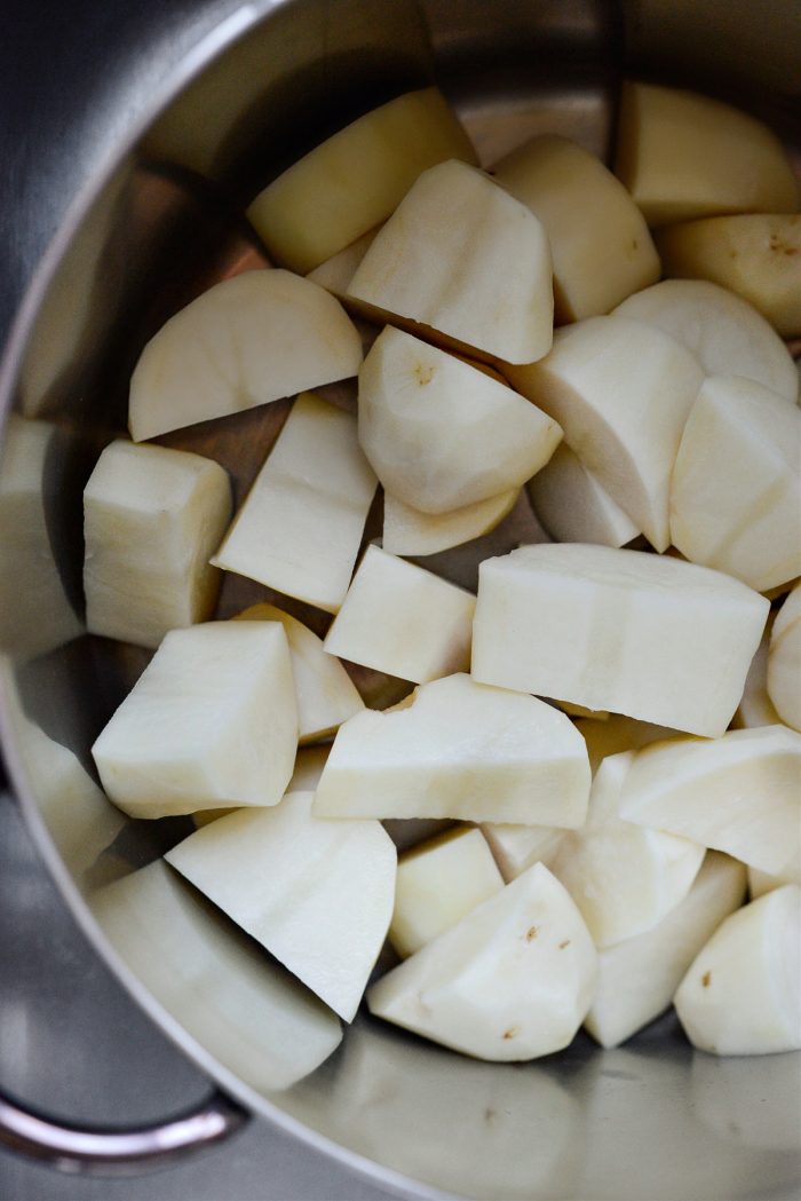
What distance is the rounded potato piece at 581,223 from the camera at? Roughly is fine. Answer: about 336mm
Find the distance between the pale yellow potato piece at 242,352 and the rounded potato piece at 581,223. Roughly is fine. Answer: about 75mm
Is the pale yellow potato piece at 242,352 less than 160mm from the camera? Write 1 for yes and 0 for no. Answer: 0
Give me the depth of the wedge-shaped potato at 619,632. Roughly is fine. Answer: about 320mm
